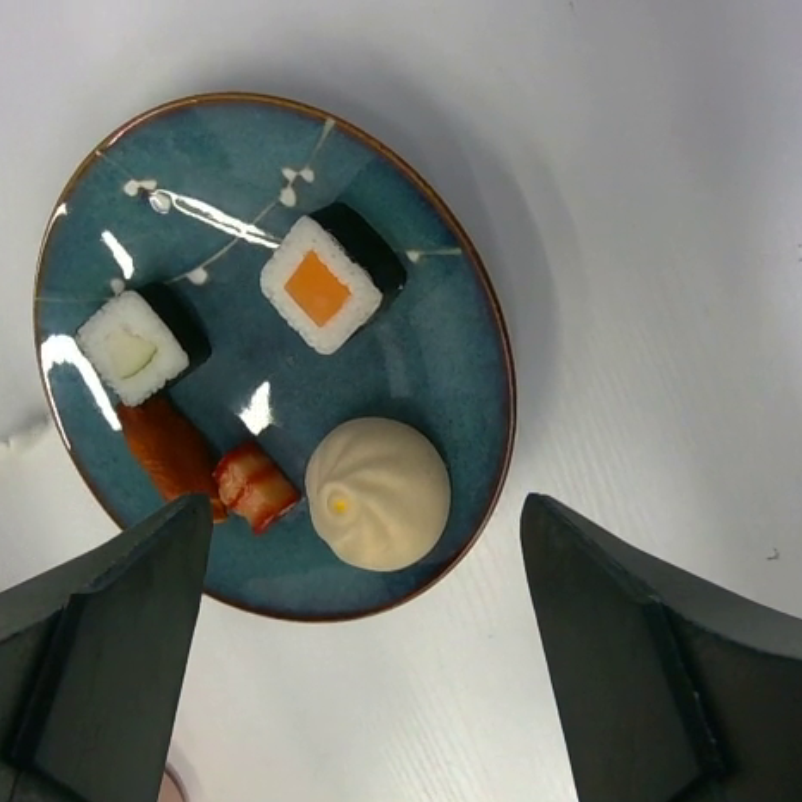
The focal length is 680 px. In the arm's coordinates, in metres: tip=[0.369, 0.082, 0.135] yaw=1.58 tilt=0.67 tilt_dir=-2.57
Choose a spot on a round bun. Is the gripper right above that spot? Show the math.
Round bun: at (377, 493)
Spot straight below the gripper: (477, 392)
Offset right in the picture ≈ -0.029 m
Offset up in the picture ≈ -0.034 m
Picture right, in the arm's axes = (cos(yaw), sin(yaw)) = (cos(1.58), sin(1.58)) = (-0.009, 1.000)
Picture up, in the arm's axes = (-sin(yaw), cos(yaw)) = (-1.000, -0.009)
Move = offset right × picture right + offset up × picture up = -0.029 × (-0.009, 1.000) + (-0.034) × (-1.000, -0.009) = (0.034, -0.029) m
Target = tip + move = (0.369, 0.082) + (0.034, -0.029) = (0.403, 0.053) m
Length of the move = √(0.034² + (-0.029)²) = 0.045 m
Lined up (within 0.02 m)? 0.045 ≥ 0.02, so no
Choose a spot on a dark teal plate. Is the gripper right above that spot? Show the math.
Dark teal plate: at (434, 396)
Spot straight below the gripper: (477, 392)
Offset right in the picture ≈ -0.018 m
Offset up in the picture ≈ -0.006 m
Picture right, in the arm's axes = (cos(yaw), sin(yaw)) = (cos(1.58), sin(1.58)) = (-0.009, 1.000)
Picture up, in the arm's axes = (-sin(yaw), cos(yaw)) = (-1.000, -0.009)
Move = offset right × picture right + offset up × picture up = -0.018 × (-0.009, 1.000) + (-0.006) × (-1.000, -0.009) = (0.006, -0.018) m
Target = tip + move = (0.369, 0.082) + (0.006, -0.018) = (0.375, 0.064) m
Length of the move = √(0.006² + (-0.018)²) = 0.019 m
Lined up (within 0.02 m)? 0.019 < 0.02, so yes
